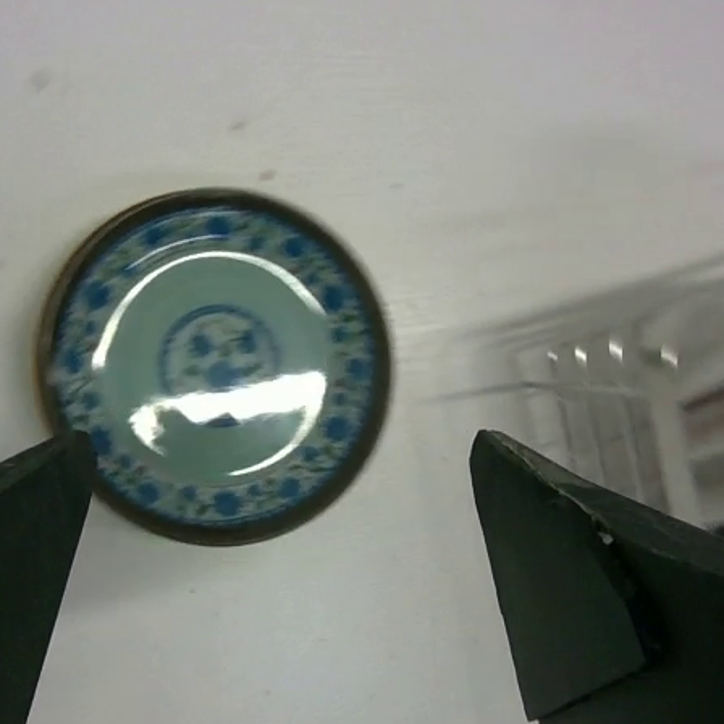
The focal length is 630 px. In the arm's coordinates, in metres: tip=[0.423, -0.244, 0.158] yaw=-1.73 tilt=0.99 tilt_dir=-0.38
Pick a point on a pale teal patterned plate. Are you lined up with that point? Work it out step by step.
Pale teal patterned plate: at (214, 341)
Going straight down, the gripper lands at: (191, 433)
Gap right in the image ~ 0.010 m
Gap up in the image ~ 0.041 m
Image right, in the arm's axes = (cos(yaw), sin(yaw)) = (cos(-1.73), sin(-1.73)) = (-0.159, -0.987)
Image up, in the arm's axes = (-sin(yaw), cos(yaw)) = (0.987, -0.159)
Move = gap right * image right + gap up * image up = 0.010 * (-0.159, -0.987) + 0.041 * (0.987, -0.159) = (0.039, -0.016) m
Goal = tip + move = (0.423, -0.244) + (0.039, -0.016) = (0.462, -0.260) m
Length of the move = sqrt(0.039**2 + (-0.016)**2) = 0.042 m
Lined up (within 0.02 m)? 0.042 >= 0.02, so no
